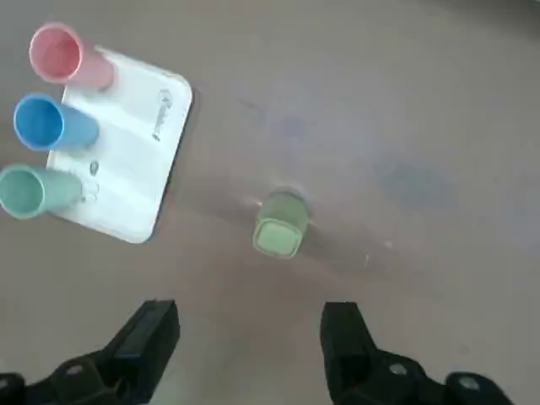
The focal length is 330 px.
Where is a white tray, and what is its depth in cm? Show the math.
Location: (122, 170)
Edge pixels: (88, 227), (138, 61)
Span in the image = sqrt((138 - 88)**2 + (227 - 61)**2) = 173 px
Physical span ~ 31.1 cm
Depth = focal length * physical span / span in the image = 330 * 31.1 / 173 = 59.3 cm
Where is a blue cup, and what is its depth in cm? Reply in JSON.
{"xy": [45, 124], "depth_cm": 52.6}
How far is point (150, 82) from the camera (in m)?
0.559
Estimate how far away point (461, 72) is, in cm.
51.8
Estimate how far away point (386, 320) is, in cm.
58.4
